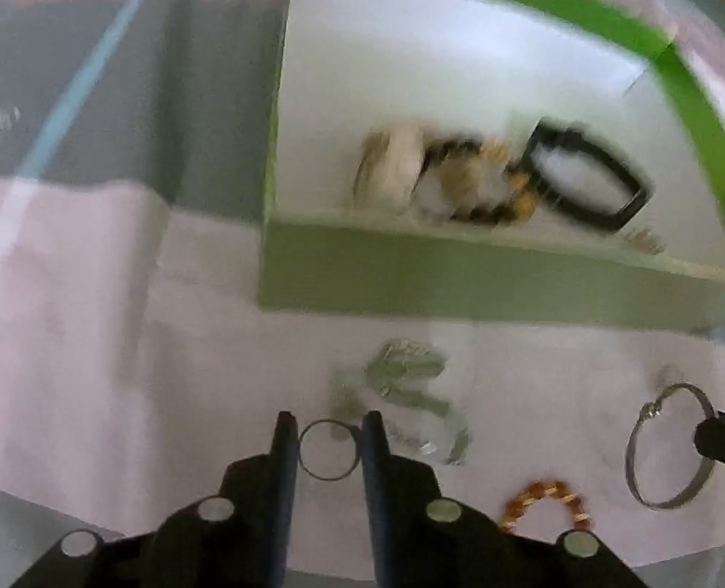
Prompt: If I'm looking through this camera, how far away is the point at (318, 432)? (Unit: meters)
Response: 0.157 meters

Prompt: At what distance from the camera does the point at (290, 330) appear? (Unit: meters)
Response: 0.168 meters

Prompt: distance the point at (366, 362) and the point at (183, 183)
(Unit: meters)
Response: 0.108 meters

Prompt: What's the distance to the point at (168, 397) from the camera position? (Unit: meters)
Response: 0.147 meters

